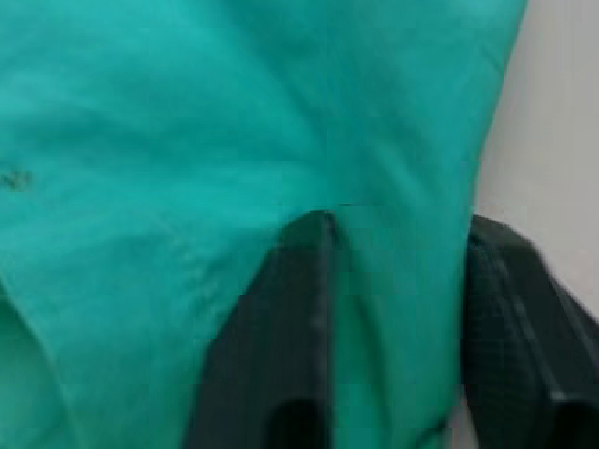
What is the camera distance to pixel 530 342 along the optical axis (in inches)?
2.49

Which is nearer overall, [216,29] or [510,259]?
[510,259]

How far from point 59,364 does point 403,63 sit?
6.5 centimetres

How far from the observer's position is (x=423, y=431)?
0.083m

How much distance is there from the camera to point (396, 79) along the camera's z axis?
81 mm

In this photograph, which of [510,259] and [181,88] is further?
[181,88]

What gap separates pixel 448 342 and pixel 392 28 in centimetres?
4.8

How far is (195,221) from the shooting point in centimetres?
8.9

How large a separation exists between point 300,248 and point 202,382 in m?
0.021

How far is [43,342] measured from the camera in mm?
76

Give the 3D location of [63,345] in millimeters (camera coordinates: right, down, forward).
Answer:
(-32, 16, 76)

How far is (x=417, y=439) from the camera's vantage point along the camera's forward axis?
0.274 ft

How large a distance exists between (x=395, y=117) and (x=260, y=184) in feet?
0.090

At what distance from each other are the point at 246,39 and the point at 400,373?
0.212 ft

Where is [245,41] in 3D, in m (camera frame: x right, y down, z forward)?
(-0.010, -0.034, 0.101)

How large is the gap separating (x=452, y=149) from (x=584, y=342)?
0.032 metres

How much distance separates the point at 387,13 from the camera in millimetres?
82

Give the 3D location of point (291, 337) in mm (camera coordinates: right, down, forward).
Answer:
(-1, 13, 66)

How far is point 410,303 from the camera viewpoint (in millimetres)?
80

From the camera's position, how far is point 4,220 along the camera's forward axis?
0.092m

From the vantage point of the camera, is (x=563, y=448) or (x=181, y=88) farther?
(x=181, y=88)
